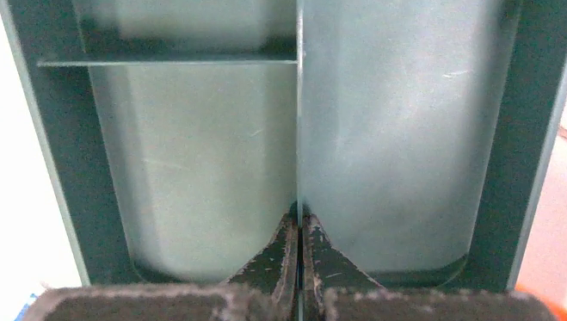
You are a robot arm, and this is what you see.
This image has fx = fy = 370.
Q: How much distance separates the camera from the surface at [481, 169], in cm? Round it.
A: Roughly 14cm from the viewpoint.
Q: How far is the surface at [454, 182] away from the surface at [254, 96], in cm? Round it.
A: Estimated: 8cm.
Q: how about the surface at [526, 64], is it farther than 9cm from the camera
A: Yes.
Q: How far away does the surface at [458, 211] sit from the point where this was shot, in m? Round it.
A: The surface at [458, 211] sits about 0.15m away.
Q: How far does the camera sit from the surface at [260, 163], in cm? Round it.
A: The depth is 14cm.
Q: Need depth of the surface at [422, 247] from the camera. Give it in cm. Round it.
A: Its depth is about 15cm.
